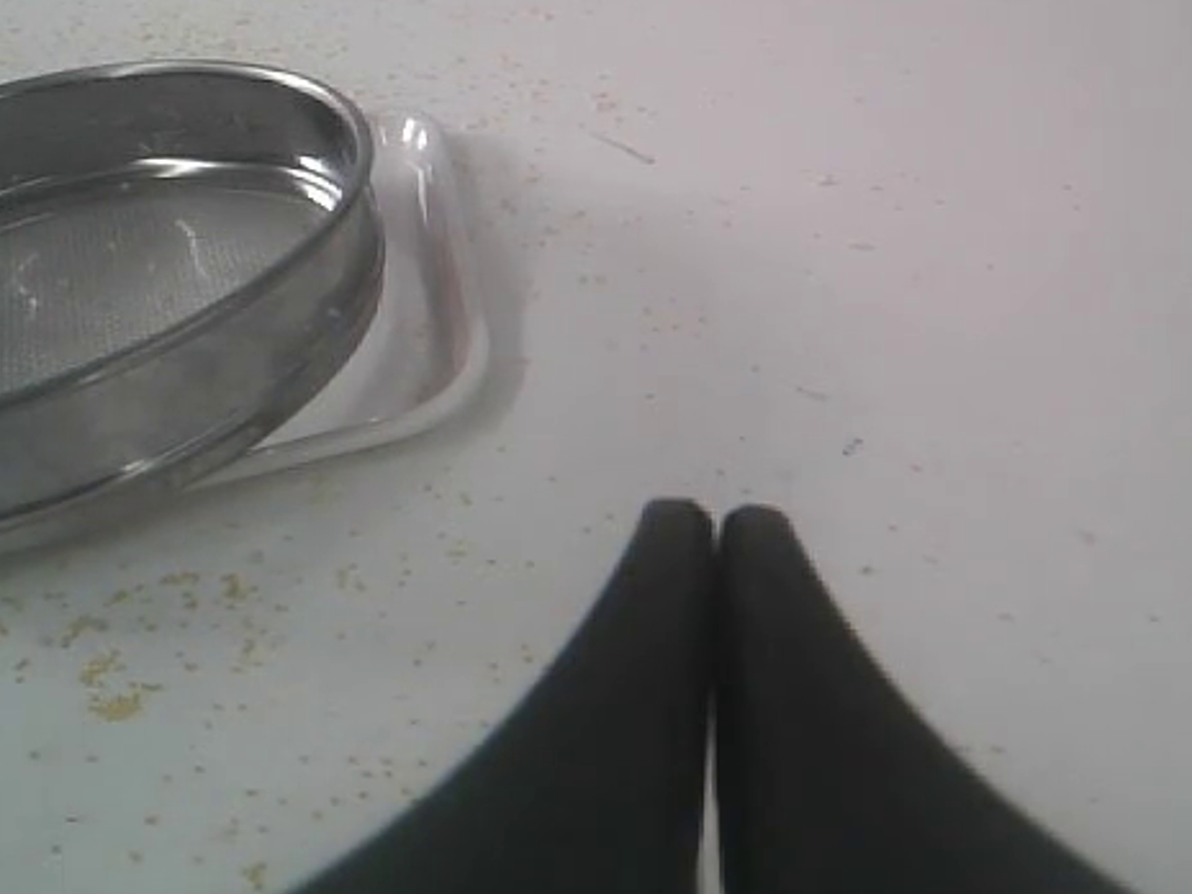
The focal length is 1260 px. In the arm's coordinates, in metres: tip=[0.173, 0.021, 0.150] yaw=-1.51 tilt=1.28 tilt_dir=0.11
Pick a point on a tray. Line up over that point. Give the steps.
Tray: at (414, 371)
Where the gripper would land: below the image
Gap right in the image ≈ -0.109 m
Gap up in the image ≈ 0.215 m
Image right, in the arm's axes = (cos(yaw), sin(yaw)) = (cos(-1.51), sin(-1.51)) = (0.061, -0.998)
Image up, in the arm's axes = (-sin(yaw), cos(yaw)) = (0.998, 0.061)
Move = gap right × image right + gap up × image up = -0.109 × (0.061, -0.998) + 0.215 × (0.998, 0.061) = (0.208, 0.122) m
New position = tip + move = (0.173, 0.021) + (0.208, 0.122) = (0.381, 0.143) m
Distance to move = √(0.208² + 0.122²) = 0.241 m
Lined up before the move (within 0.02 m)? 0.241 ≥ 0.02, so no
